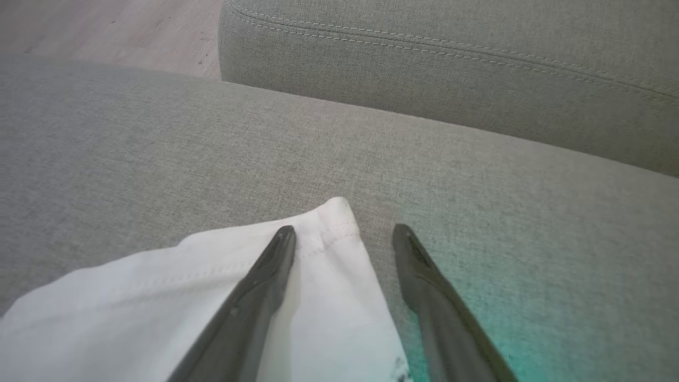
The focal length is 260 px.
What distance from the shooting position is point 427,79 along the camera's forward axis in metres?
0.218

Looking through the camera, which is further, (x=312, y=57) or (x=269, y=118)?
(x=312, y=57)

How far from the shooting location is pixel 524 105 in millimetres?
209

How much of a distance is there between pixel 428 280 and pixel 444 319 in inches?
0.45

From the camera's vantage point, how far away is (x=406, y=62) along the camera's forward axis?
21.5cm

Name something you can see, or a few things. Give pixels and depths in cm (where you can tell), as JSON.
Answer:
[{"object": "white sleeve", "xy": [329, 297]}, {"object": "backrest cushion", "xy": [451, 68], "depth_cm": 20.8}]

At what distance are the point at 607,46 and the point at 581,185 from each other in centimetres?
15.0

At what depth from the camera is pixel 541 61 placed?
0.189 m

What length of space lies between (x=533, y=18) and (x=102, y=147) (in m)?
0.285

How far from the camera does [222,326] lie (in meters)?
0.063

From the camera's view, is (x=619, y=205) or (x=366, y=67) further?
(x=366, y=67)

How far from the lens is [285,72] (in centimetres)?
23.6

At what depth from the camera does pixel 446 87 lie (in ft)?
0.714

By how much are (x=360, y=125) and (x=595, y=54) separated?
0.194m

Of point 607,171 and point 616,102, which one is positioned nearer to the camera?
point 607,171

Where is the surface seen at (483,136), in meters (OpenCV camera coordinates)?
(0.073, -0.039, 0.132)

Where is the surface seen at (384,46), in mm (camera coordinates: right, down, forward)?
(36, -136, 213)

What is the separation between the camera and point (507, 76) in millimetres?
200
